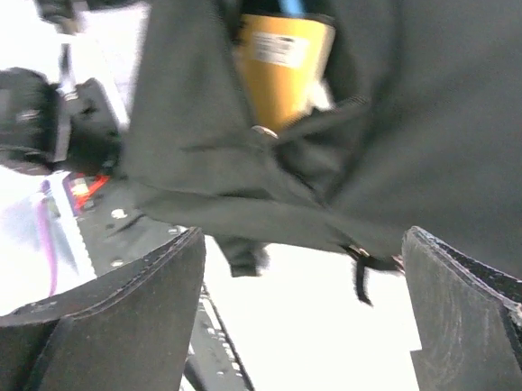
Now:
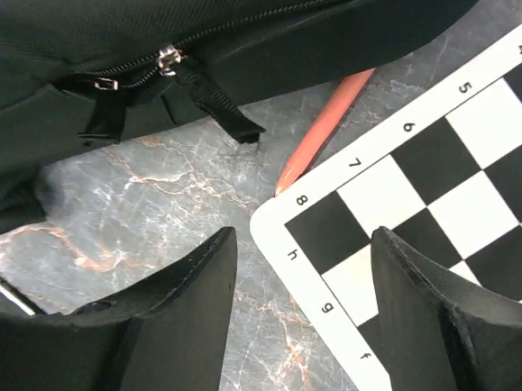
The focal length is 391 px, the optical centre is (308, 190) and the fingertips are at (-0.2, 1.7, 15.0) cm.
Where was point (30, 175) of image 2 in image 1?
[255, 245]
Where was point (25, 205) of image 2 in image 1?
[250, 266]
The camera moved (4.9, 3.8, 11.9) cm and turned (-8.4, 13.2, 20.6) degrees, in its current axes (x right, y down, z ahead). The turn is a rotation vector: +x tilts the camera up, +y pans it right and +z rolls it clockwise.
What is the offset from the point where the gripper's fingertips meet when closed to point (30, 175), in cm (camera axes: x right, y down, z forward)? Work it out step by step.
In image 1: (255, 245)
Lens distortion: small
Corrected for the turn = (255, 245) rotated by (8.4, -13.2, -20.6) degrees = (176, 222)
Disparity in x = 176 - 30 = 146 px
Pixels from centre = 176 - 308 = -132 px
Depth = (focal length * move right - pixels from centre * move ahead) / disparity = (391 * 4.9 - (-132) * 11.9) / 146 = (1915.9 - (-1570.8)) / 146 = 3486.7 / 146 = 23.9 cm
Right of the camera: about -17.2 cm
Down from the camera: about -1.0 cm
From the fingertips = (right, down, depth) - fingertips = (-17.2, -1.0, 23.9) - (-0.2, 1.7, 15.0) = (-17.0, -2.7, 8.9) cm
Would closing now pinch that exact spot? no
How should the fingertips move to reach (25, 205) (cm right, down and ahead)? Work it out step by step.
In image 1: (250, 266)
Lens distortion: small
Corrected for the turn = (250, 266) rotated by (8.4, -13.2, -20.6) degrees = (179, 244)
Disparity in x = 179 - 25 = 154 px
Pixels from centre = 179 - 308 = -129 px
Depth = (focal length * move right - pixels from centre * move ahead) / disparity = (391 * 4.9 - (-129) * 11.9) / 154 = (1915.9 - (-1535.1)) / 154 = 3451 / 154 = 22.4 cm
Right of the camera = (x - centre x) * depth / focal length = (25 - 308) * 22.4 / 391 = -16.2 cm
Down from the camera = (y - centre y) * depth / focal length = (205 - 190) * 22.4 / 391 = 0.9 cm
From the fingertips = (right, down, depth) - fingertips = (-16.2, 0.9, 22.4) - (-0.2, 1.7, 15.0) = (-16.0, -0.8, 7.4) cm
Would closing now pinch that exact spot? no
